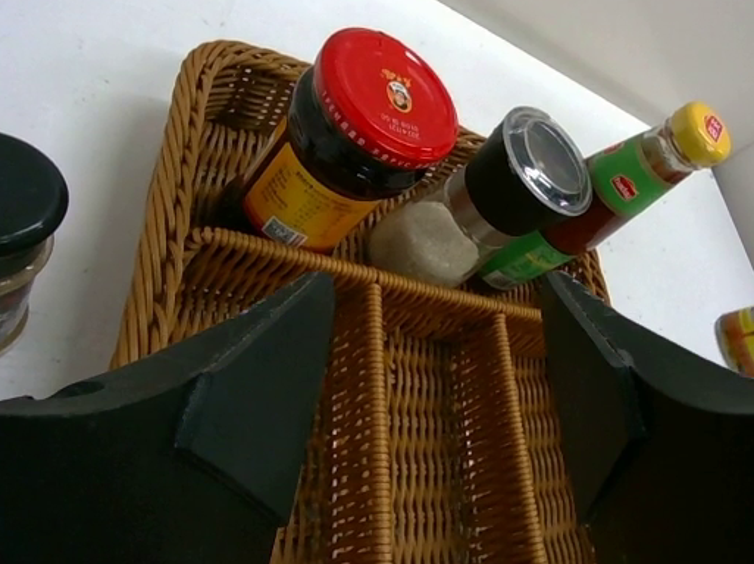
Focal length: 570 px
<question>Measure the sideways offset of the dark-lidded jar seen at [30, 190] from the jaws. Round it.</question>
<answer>12 cm left, roughly.</answer>
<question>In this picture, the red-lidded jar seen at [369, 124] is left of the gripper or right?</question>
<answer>Confirmed: left.</answer>
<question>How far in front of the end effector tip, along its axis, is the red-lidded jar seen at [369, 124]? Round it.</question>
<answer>Approximately 8 cm.</answer>
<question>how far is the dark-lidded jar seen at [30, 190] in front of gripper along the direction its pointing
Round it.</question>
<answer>Approx. 3 cm.</answer>
